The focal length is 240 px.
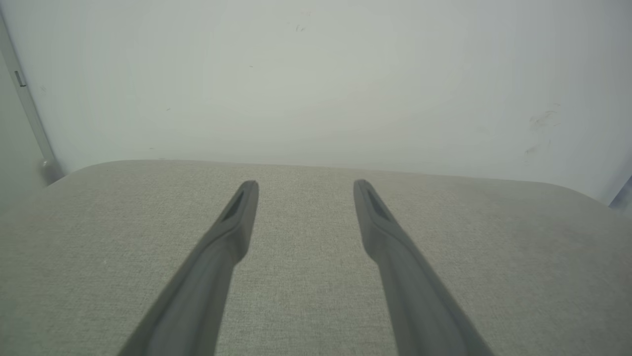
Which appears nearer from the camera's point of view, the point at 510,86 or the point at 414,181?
the point at 414,181

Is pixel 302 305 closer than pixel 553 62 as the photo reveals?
Yes

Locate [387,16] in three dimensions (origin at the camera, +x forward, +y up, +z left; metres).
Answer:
(0.550, 0.345, -0.164)

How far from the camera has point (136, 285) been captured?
0.712 ft

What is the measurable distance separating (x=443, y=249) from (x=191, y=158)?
0.640 m

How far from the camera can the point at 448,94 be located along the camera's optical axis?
0.643 meters

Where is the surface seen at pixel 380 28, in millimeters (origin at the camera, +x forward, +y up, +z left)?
(560, 321, -152)

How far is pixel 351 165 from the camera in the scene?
71.0cm

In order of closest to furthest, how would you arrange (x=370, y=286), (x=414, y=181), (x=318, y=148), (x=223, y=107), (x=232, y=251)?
(x=232, y=251) → (x=370, y=286) → (x=414, y=181) → (x=223, y=107) → (x=318, y=148)

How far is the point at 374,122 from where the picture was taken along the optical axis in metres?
0.660

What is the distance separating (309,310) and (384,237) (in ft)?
0.584

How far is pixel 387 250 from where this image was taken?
0.071 m

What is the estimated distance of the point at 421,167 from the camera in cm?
73.3

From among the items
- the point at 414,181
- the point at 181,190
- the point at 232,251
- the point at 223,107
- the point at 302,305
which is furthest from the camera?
the point at 223,107

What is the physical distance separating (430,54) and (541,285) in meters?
0.531

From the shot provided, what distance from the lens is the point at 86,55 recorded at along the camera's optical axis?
537mm

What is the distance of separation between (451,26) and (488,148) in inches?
14.82

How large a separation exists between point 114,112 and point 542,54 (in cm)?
112.9

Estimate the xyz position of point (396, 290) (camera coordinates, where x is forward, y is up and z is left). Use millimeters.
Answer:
(63, -33, -21)

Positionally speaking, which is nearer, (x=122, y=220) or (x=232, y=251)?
(x=232, y=251)

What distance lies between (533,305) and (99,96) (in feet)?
2.938

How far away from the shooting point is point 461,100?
0.652 meters

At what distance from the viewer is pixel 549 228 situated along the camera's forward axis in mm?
366
